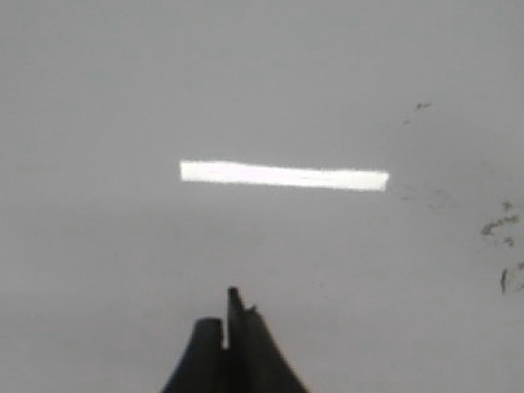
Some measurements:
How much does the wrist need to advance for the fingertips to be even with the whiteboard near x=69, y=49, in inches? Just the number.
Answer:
12.0
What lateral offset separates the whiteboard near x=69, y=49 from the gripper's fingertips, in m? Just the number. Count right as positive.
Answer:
-0.099
